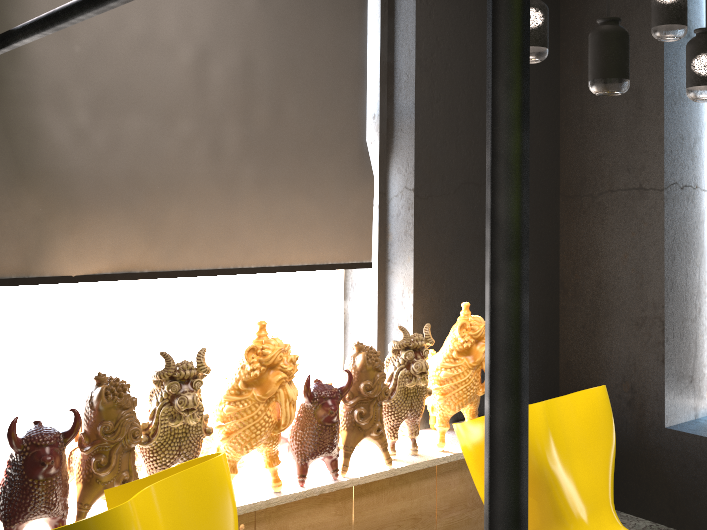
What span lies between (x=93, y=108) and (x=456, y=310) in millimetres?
2035

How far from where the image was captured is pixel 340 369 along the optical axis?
15.5 feet

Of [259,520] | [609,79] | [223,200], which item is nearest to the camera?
[259,520]

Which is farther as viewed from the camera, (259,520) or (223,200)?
(223,200)

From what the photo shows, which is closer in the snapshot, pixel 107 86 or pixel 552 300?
pixel 107 86

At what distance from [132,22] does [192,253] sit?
100 cm

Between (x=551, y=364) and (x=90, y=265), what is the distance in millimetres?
2636

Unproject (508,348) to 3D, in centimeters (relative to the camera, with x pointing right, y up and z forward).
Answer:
(4, -2, 23)

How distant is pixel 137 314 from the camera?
402 cm

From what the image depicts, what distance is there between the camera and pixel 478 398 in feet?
13.2

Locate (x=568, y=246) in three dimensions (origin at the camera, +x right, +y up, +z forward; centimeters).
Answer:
(121, 10, 495)

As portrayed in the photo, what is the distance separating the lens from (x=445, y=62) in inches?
173

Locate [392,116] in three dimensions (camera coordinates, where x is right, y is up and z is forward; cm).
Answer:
(20, 75, 441)

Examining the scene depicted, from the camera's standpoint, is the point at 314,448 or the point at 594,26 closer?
the point at 314,448

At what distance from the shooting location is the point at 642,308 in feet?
15.0

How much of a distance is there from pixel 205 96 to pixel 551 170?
2.08 m

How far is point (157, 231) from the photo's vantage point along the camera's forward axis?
3744 millimetres

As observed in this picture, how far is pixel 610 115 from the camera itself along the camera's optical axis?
467cm

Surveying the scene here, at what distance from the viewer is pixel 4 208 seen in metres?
3.38

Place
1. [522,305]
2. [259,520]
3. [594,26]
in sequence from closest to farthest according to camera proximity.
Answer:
[522,305] → [259,520] → [594,26]

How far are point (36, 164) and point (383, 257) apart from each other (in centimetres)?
177

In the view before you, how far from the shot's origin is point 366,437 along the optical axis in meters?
3.70

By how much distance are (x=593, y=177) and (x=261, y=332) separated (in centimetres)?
230
